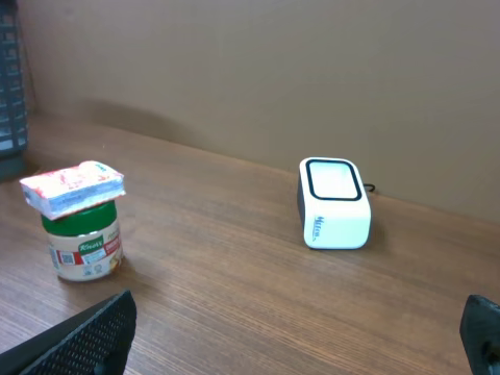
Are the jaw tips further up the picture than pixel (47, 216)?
no
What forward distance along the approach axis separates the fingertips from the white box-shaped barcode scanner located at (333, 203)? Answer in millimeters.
325
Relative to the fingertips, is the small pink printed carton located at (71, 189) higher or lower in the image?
higher
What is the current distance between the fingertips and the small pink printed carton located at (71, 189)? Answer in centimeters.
30.0
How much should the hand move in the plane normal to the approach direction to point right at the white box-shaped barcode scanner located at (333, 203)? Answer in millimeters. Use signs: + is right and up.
[44, -134]
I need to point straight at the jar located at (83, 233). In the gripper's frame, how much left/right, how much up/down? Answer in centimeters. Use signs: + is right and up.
[-21.3, -10.8]
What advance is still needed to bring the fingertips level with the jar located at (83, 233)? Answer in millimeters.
208
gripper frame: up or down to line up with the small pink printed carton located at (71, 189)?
down
